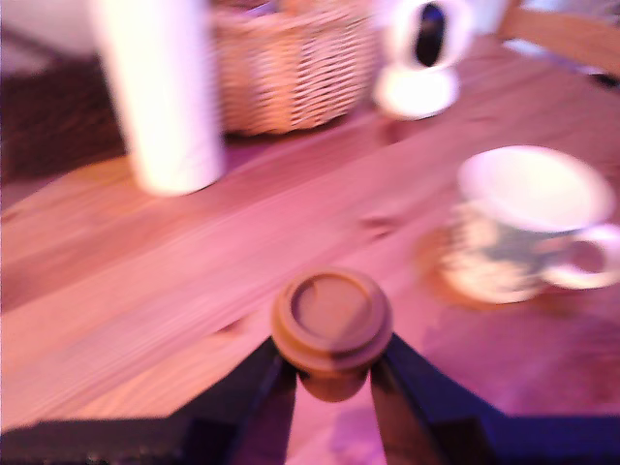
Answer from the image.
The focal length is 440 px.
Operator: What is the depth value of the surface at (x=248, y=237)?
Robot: Approximately 35.3 centimeters.
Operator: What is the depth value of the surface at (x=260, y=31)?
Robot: Approximately 36.3 centimeters.
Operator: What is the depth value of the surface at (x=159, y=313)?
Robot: Approximately 30.0 centimeters.
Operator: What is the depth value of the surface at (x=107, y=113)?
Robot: Approximately 44.5 centimeters.
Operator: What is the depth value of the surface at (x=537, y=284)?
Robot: Approximately 30.0 centimeters.
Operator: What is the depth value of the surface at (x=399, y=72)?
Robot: Approximately 46.9 centimeters.
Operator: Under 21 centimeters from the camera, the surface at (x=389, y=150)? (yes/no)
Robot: No.
